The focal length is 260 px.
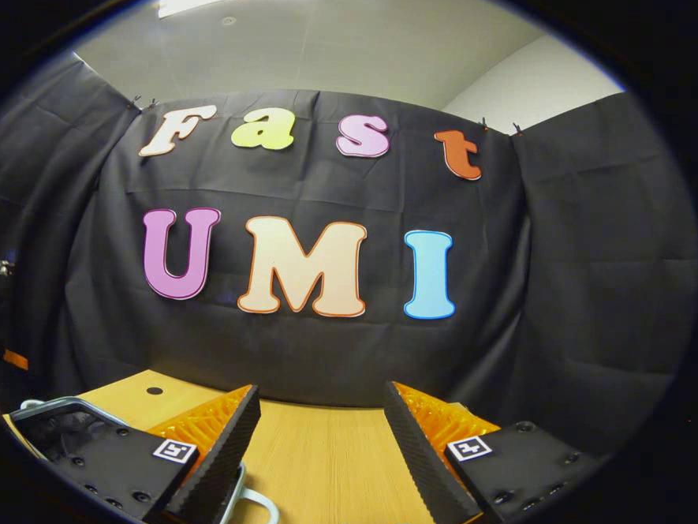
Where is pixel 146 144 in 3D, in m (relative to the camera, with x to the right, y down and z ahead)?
(-0.842, -0.597, 0.704)

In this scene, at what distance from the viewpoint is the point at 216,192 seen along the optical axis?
2.326 ft

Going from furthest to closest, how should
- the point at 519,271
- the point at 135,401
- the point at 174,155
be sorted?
the point at 519,271, the point at 174,155, the point at 135,401

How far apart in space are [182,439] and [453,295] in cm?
83.2

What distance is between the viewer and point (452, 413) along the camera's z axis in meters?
0.101

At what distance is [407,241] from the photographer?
2.614ft

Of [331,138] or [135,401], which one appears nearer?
[135,401]

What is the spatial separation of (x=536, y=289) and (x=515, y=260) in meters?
0.169

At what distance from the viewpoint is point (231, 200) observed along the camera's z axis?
711 mm

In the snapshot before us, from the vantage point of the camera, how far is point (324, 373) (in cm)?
67.4

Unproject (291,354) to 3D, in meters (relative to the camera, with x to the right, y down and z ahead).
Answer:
(-0.161, 0.300, 0.667)

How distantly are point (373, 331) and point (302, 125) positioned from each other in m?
0.860

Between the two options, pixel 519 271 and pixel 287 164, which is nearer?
pixel 287 164

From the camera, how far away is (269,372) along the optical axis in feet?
2.140

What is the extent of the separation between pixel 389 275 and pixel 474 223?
1.362 ft

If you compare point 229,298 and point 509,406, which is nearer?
point 229,298

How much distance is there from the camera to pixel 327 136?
32.81 inches

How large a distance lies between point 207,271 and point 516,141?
5.070ft

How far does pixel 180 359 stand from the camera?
0.611 m

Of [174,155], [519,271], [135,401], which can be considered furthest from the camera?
[519,271]

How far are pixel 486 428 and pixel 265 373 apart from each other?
0.709 metres

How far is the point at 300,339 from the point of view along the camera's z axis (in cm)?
67.5

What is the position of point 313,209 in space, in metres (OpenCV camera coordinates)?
(-0.107, -0.185, 0.763)
